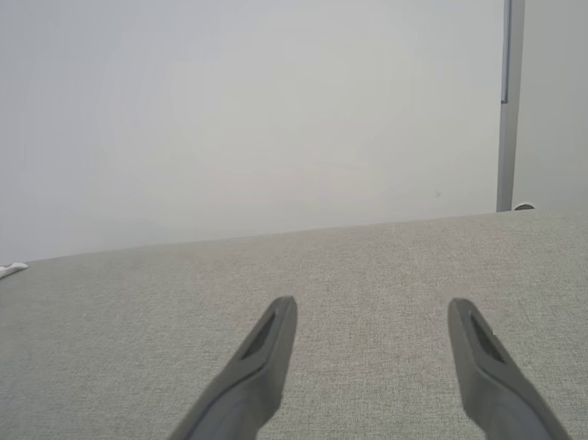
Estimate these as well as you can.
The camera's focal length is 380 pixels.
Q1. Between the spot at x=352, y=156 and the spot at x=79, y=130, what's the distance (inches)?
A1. It's about 18.4 in.

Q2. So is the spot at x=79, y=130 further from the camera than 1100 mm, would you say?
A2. No.

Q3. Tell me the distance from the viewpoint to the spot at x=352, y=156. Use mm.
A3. 647 mm.

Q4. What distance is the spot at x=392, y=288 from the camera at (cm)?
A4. Approximately 32.4 cm.

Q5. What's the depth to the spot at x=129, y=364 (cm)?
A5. It's about 31.9 cm away.

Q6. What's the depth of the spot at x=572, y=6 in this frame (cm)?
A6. Roughly 49.7 cm.

